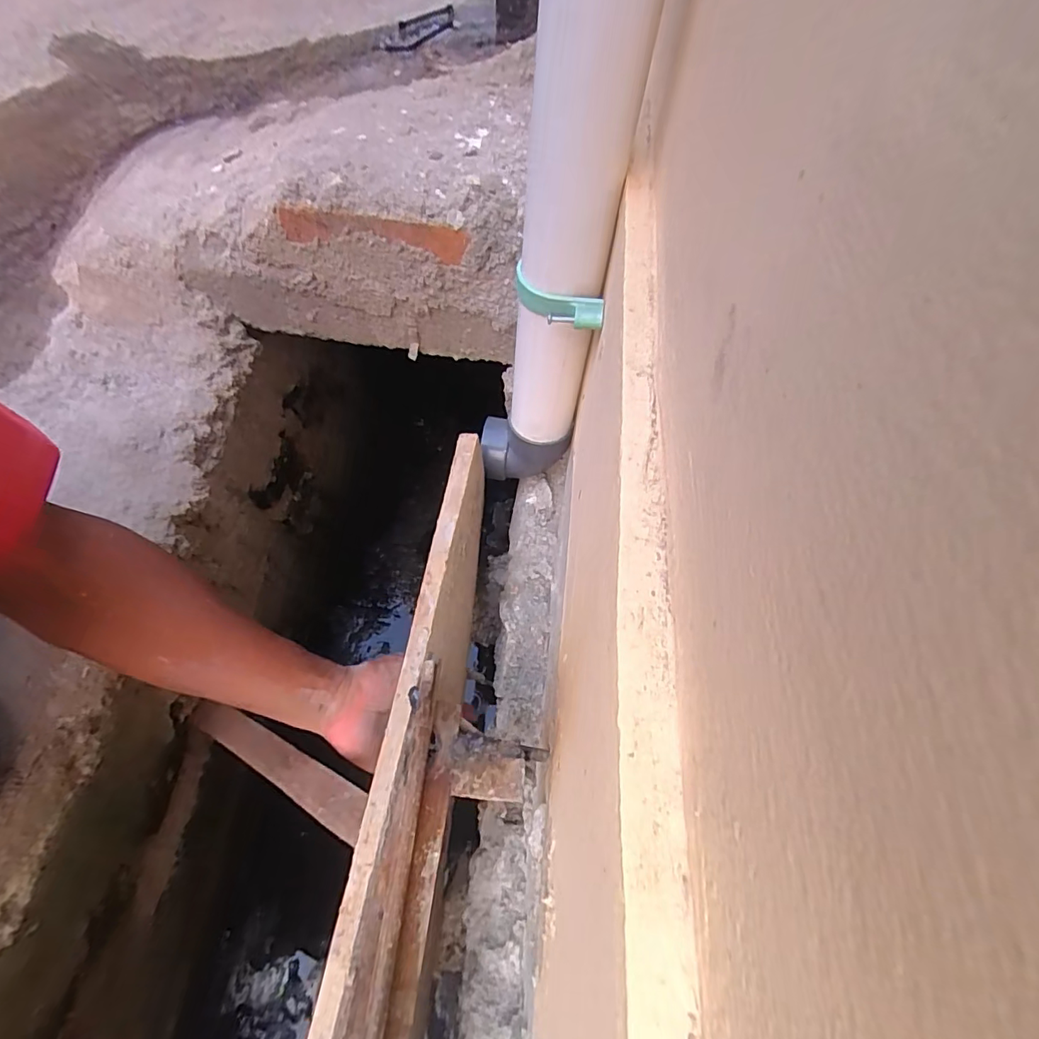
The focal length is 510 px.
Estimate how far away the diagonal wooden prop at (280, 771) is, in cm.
44.7
